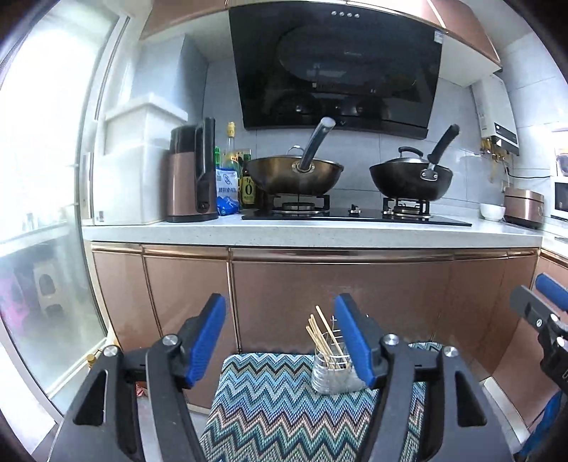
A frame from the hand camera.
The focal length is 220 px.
The camera is separated from the basket located at (334, 372) by 0.355 meters.
The camera is separated from pixel (381, 112) by 0.784 meters.
The camera is separated from pixel (249, 321) by 0.512 meters.
The camera is separated from pixel (380, 168) by 0.630 meters.
